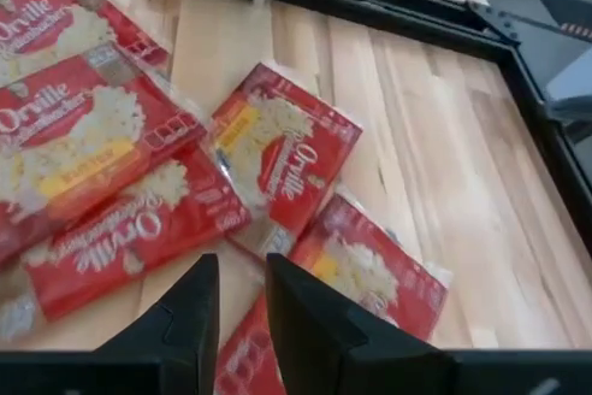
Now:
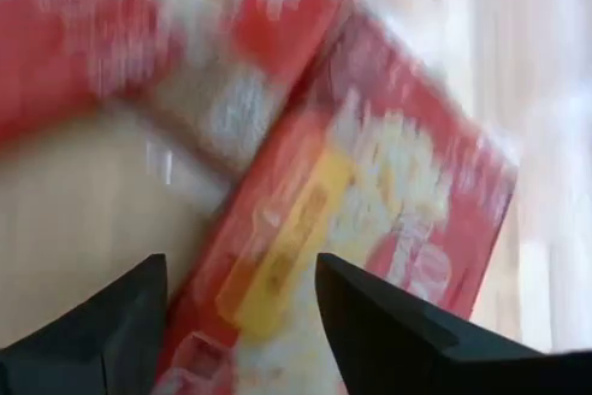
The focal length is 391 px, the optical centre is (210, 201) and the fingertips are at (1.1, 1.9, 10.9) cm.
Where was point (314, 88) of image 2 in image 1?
[313, 230]
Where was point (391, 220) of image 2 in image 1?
[361, 296]
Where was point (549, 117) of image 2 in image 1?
[471, 263]
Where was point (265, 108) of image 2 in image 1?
[287, 243]
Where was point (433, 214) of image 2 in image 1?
[387, 296]
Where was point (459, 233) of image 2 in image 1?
[406, 310]
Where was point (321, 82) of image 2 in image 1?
[319, 225]
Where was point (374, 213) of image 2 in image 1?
[351, 291]
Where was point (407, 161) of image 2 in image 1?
[368, 267]
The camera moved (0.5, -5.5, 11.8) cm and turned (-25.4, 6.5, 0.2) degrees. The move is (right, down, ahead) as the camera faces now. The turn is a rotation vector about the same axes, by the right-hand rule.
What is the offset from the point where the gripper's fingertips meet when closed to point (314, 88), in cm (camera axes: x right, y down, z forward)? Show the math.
In image 1: (313, 230)
Lens distortion: small
With the camera's turn undone = (313, 230) rotated by (25.4, -6.5, -0.2) degrees = (271, 51)
Shift in x = 271 - 314 = -43 px
Pixels from centre = 271 - 210 = 61 px
Depth = (focal length * move right - pixels from centre * move ahead) / shift = (391 * 0.5 - 61 * 11.8) / (-43) = (195.5 - 719.8) / (-43) = -524.3 / (-43) = 12.2 cm
Right of the camera = (x - centre x) * depth / focal length = (314 - 210) * 12.2 / 391 = 3.2 cm
Down from the camera = (y - centre y) * depth / focal length = (88 - 201) * 12.2 / 391 = -3.5 cm
Offset = (right, down, depth) - fingertips = (3.2, -3.5, 12.2) - (1.1, 1.9, 10.9) = (2.1, -5.4, 1.3) cm
Between the fingers? no
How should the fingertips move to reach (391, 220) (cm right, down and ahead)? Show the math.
In image 1: (361, 296)
Lens distortion: small
With the camera's turn undone = (361, 296) rotated by (25.4, -6.5, -0.2) degrees = (311, 119)
Shift in y = 119 - 220 = -101 px
Pixels from centre = 119 - 201 = -82 px
Depth = (focal length * move down - pixels from centre * move ahead) / shift = (391 * (-5.5) - (-82) * 11.8) / (-101) = (-2150.5 - (-967.6)) / (-101) = -1182.9 / (-101) = 11.7 cm
Right of the camera = (x - centre x) * depth / focal length = (391 - 210) * 11.7 / 391 = 5.4 cm
Down from the camera = (y - centre y) * depth / focal length = (220 - 201) * 11.7 / 391 = 0.6 cm
Offset = (right, down, depth) - fingertips = (5.4, 0.6, 11.7) - (1.1, 1.9, 10.9) = (4.3, -1.3, 0.8) cm
Between the fingers? maybe
